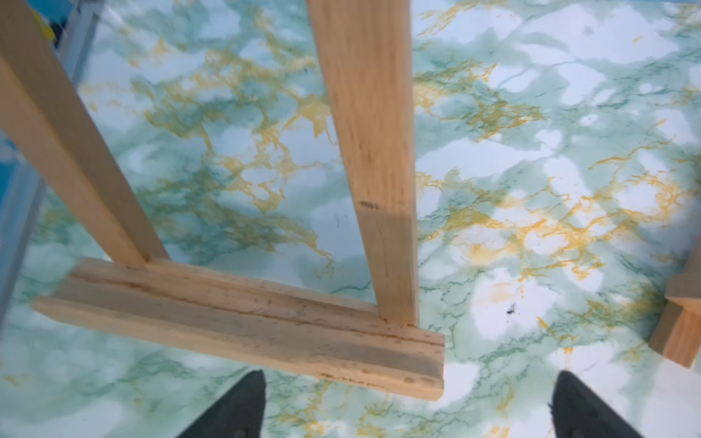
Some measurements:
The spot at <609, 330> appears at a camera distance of 18.4 cm.
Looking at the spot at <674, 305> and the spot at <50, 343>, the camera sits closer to the spot at <674, 305>.
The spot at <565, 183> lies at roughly 20.7 cm from the camera.
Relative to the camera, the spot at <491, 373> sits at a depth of 18.8 cm.
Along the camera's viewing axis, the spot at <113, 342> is 22.1 cm out.
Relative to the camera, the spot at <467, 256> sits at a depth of 20.5 cm.
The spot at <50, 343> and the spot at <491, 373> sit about 27.1 cm from each other.
